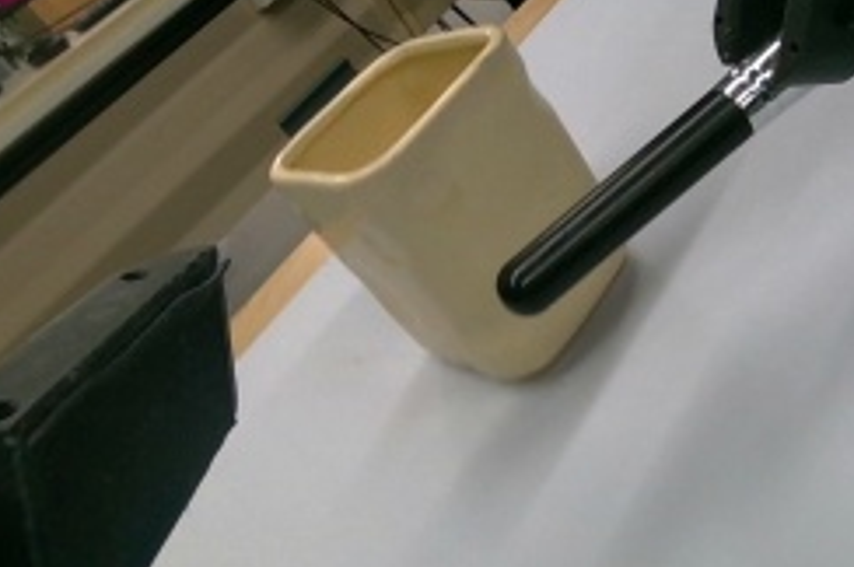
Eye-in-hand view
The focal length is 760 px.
The longest measurement of the brush handle is around 7.9cm.
For the brush handle, the width is 1.5cm.
The actual distance between the cup at pixel (435, 169) and the brush handle at pixel (708, 134) is close to 8.4cm.
